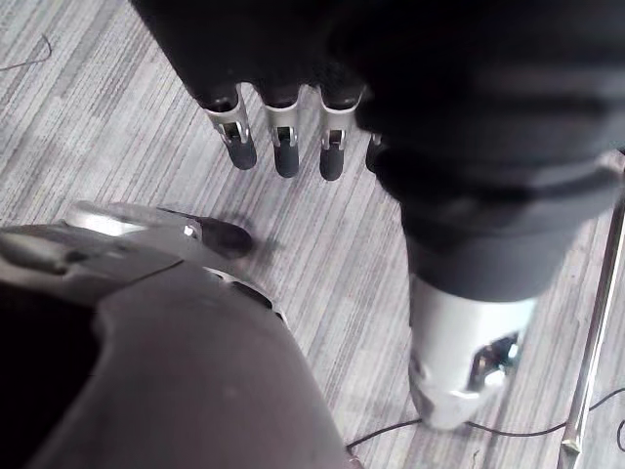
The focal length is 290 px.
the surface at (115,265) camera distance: 14 centimetres
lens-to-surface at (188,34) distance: 7 centimetres
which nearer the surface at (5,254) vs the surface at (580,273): the surface at (5,254)
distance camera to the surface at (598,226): 79 centimetres
